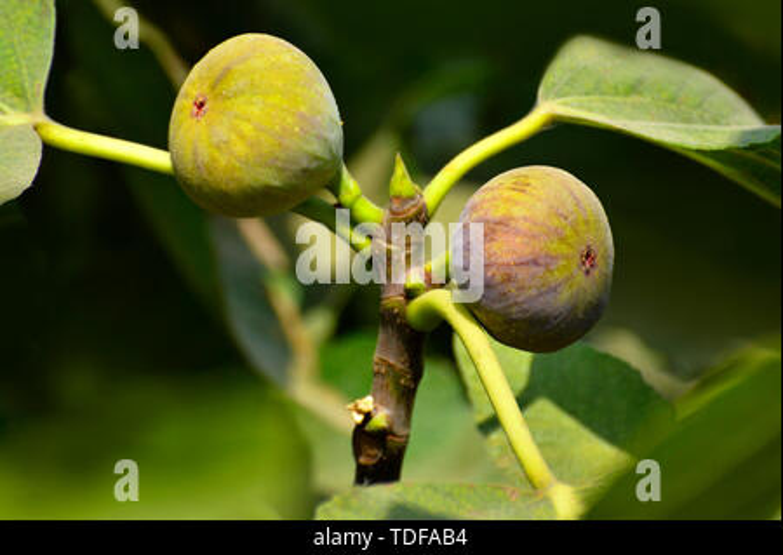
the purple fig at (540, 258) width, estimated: 1.8 inches
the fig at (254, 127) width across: 1.8 inches
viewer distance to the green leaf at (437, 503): 16.3 inches
